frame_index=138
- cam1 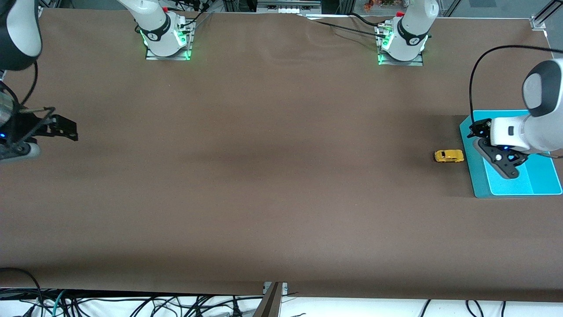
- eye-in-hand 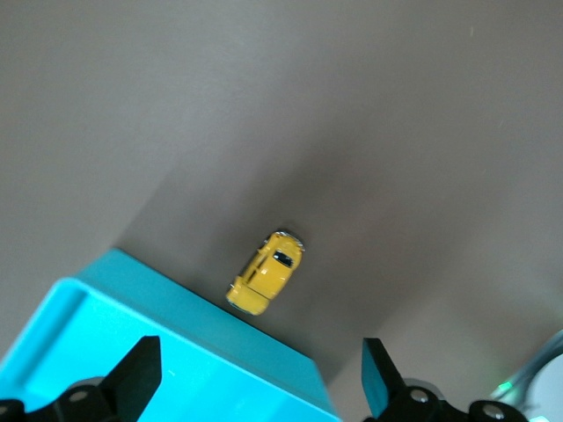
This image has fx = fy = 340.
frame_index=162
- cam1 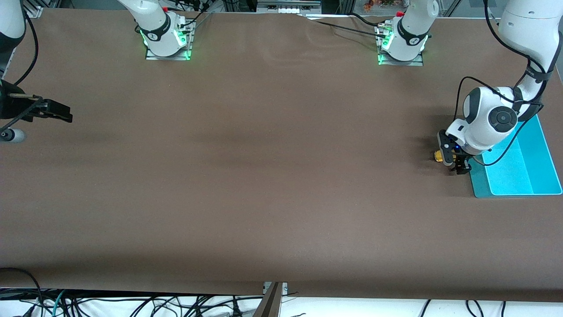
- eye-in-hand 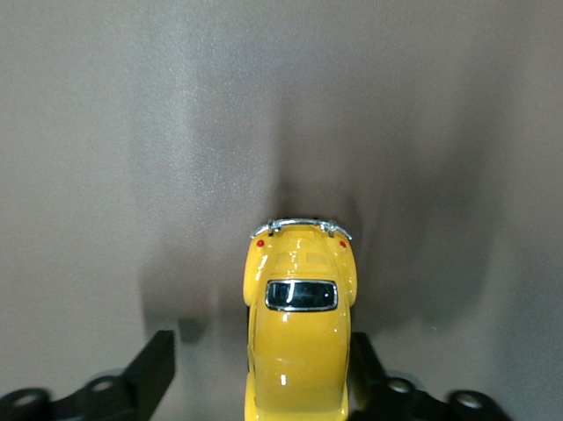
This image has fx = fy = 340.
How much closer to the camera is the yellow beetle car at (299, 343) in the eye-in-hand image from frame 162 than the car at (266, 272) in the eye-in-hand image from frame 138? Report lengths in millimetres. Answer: 264 mm.
